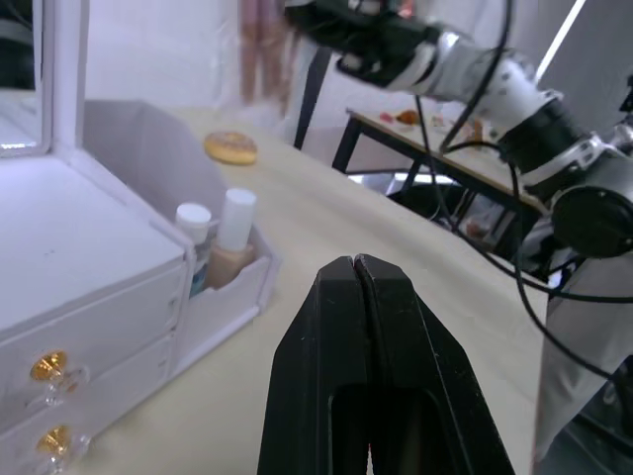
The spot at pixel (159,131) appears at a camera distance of 36 cm.
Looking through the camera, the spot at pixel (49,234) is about 19 cm away.
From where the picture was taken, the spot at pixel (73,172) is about 25 cm away.
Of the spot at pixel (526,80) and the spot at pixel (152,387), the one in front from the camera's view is the spot at pixel (152,387).
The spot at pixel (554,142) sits 33 cm from the camera.
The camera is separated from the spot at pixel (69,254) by 19 cm.
